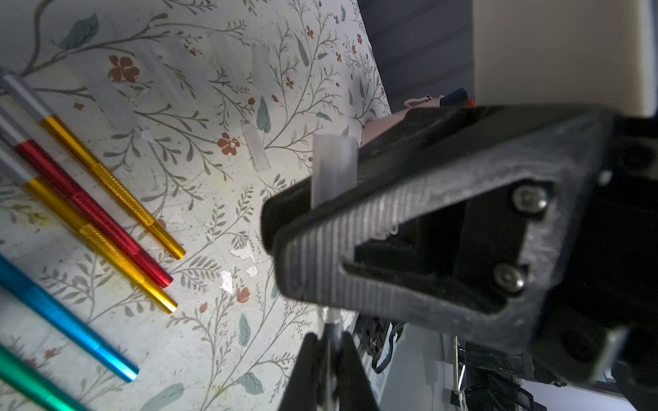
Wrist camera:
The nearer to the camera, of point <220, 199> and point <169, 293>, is point <169, 293>.
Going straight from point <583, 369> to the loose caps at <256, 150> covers 217mm.
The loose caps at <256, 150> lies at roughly 217mm from the camera.
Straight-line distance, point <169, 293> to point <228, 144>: 111mm.
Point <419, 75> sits 494mm from the camera.
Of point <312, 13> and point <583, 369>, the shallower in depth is point <583, 369>.
